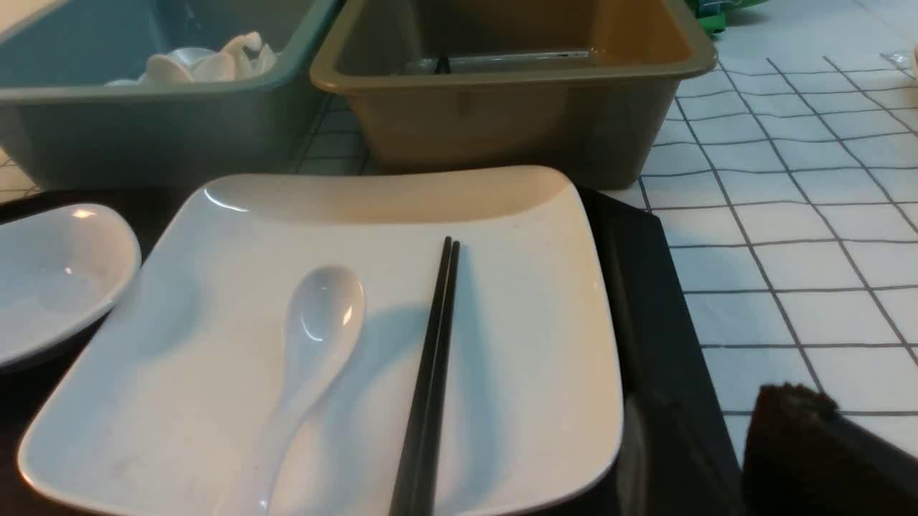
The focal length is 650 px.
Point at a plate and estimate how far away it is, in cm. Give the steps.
Location: (538, 323)
Edges: (84, 353), (614, 338)
Size in pixels = sqrt((614 - 84)^2 + (353 - 338)^2) = 530 px
Actual size: about 24.5 cm
Depth = focal length * actual size / size in pixels = 650 * 24.5 / 530 = 30.0 cm
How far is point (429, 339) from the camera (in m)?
0.314
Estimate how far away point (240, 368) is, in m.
0.310
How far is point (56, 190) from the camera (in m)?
0.429
